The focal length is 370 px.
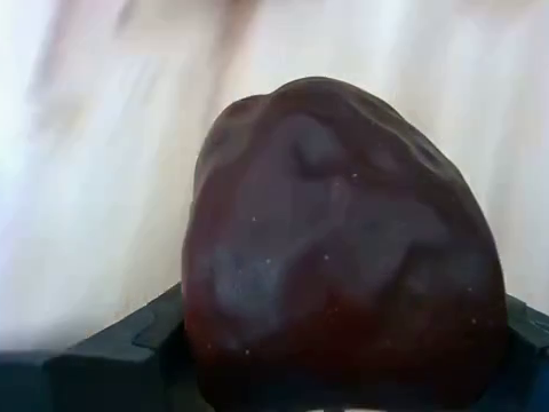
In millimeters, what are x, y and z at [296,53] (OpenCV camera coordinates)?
(15, -99, 239)

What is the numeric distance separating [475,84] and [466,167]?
0.055 meters

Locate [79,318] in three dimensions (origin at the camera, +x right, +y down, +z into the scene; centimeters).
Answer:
(-12.4, 7.2, 23.9)

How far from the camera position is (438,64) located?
0.235 metres

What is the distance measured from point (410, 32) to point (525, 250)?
15.9 cm

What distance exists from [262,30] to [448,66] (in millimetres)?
123

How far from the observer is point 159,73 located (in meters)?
0.243

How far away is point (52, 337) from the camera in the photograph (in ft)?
0.786

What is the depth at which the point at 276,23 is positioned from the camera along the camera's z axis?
0.790 ft

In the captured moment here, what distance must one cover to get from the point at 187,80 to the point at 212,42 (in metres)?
0.029

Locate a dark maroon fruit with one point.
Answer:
(339, 247)

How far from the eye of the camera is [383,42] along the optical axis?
9.34 inches

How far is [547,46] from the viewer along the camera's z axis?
23.3 cm

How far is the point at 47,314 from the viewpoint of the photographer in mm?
240

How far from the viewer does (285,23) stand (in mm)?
240
